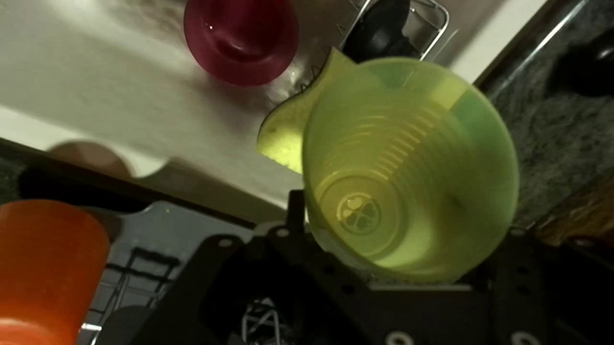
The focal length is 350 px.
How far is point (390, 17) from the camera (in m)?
0.298
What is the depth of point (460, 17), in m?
0.283
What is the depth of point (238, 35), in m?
0.409
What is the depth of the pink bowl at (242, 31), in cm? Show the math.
Actual size ≈ 12.0 cm
Edge pixels: (187, 43), (297, 43)
Size in the image = 297 - 187 = 110 px
Depth = focal length * actual size / size in the image = 350 * 12.0 / 110 = 38.2 cm
